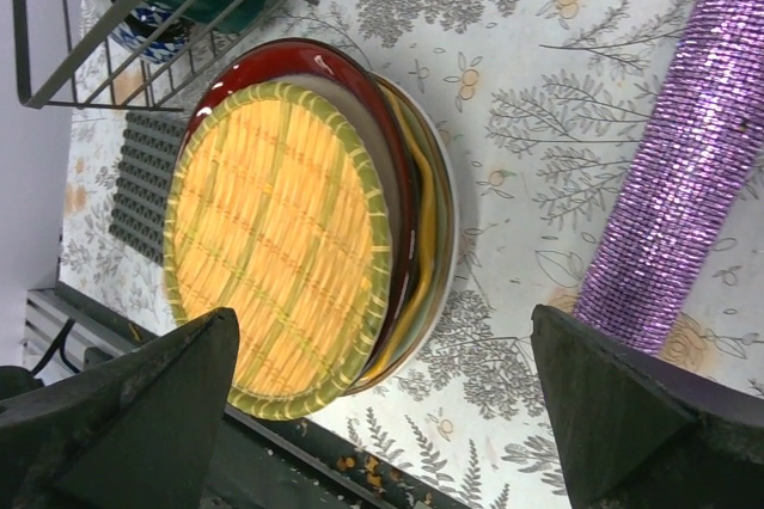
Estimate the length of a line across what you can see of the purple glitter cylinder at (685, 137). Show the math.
Real size ≈ 3.9 cm
Edge pixels: (649, 121), (752, 168)
Size in the image = sqrt((752 - 649)^2 + (168 - 121)^2) = 113 px
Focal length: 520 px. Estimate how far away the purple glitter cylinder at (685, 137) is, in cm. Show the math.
Distance from the camera = focal length * real size / size in the image = 520 * 3.9 / 113 = 17.9 cm
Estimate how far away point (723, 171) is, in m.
0.18
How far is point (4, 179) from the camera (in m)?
0.64
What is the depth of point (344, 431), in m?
0.34
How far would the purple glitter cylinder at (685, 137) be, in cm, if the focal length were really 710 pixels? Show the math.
Distance from the camera = focal length * real size / size in the image = 710 * 3.9 / 113 = 24.5 cm
